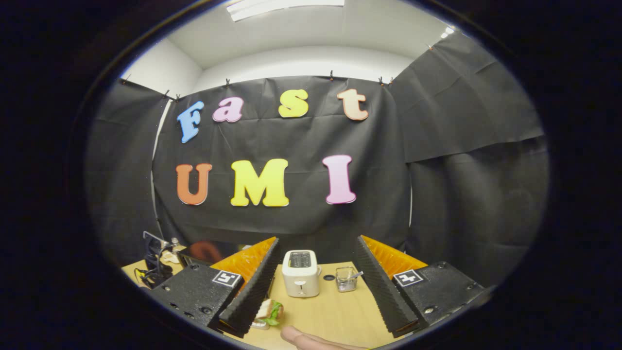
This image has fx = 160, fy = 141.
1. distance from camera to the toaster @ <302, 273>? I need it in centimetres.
43.5 cm.
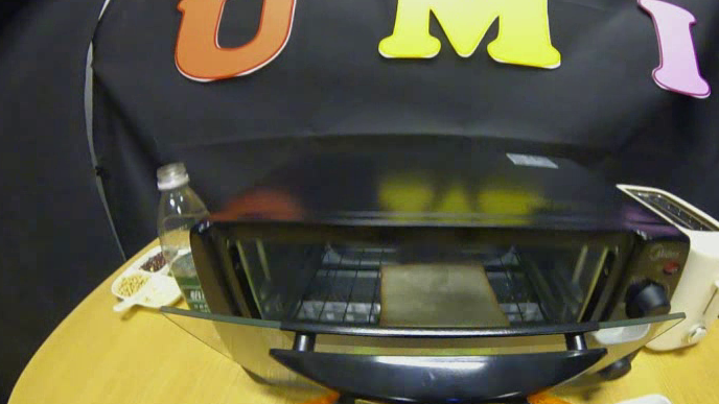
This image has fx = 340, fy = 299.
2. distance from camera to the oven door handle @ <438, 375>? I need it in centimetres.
9.9 cm.
